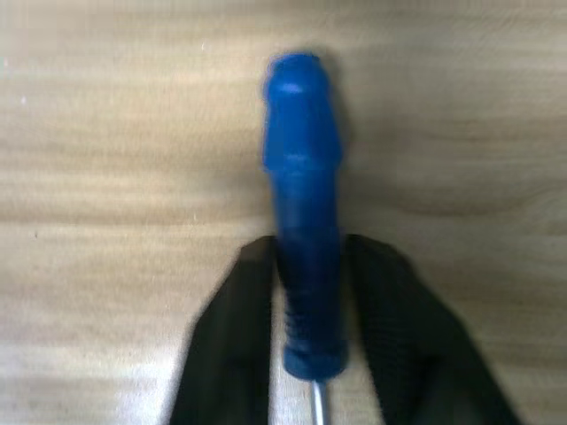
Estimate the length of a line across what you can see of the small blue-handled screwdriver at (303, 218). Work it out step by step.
Actual size ≈ 8.7 cm
Edge pixels: (300, 53), (307, 379)
Size in the image = √((307 − 300)² + (379 − 53)²) = 326 px
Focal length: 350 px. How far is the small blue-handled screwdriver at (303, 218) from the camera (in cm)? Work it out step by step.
Distance from the camera = focal length × actual size ÷ size in the image = 350 × 8.7 ÷ 326 = 9.3 cm
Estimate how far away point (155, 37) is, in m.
0.104
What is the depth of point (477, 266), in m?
0.101
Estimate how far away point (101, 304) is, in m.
0.109
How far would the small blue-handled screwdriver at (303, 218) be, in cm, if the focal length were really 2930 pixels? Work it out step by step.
Distance from the camera = focal length × actual size ÷ size in the image = 2930 × 8.7 ÷ 326 = 78.2 cm
